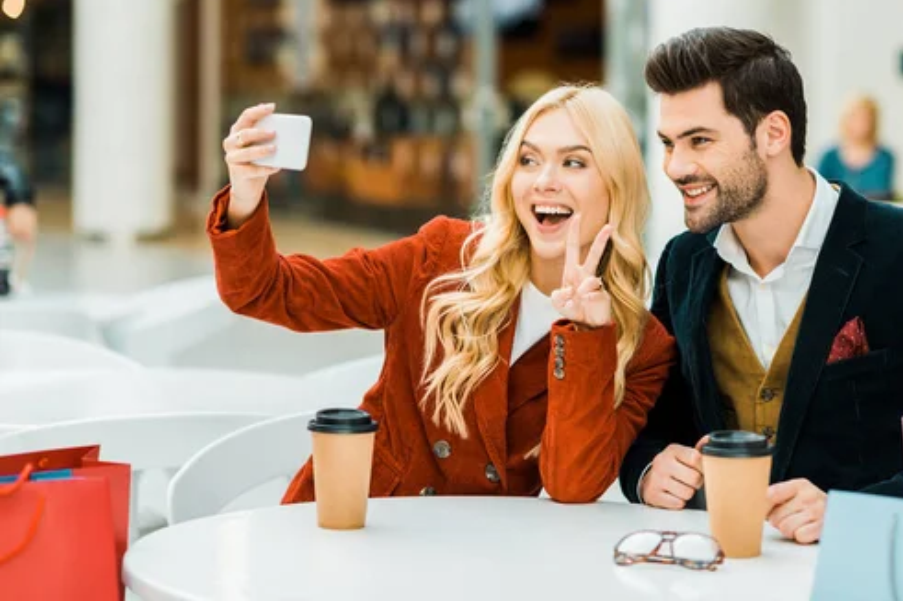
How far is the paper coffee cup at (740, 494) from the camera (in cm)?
214.5
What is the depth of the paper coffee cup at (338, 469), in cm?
224.4
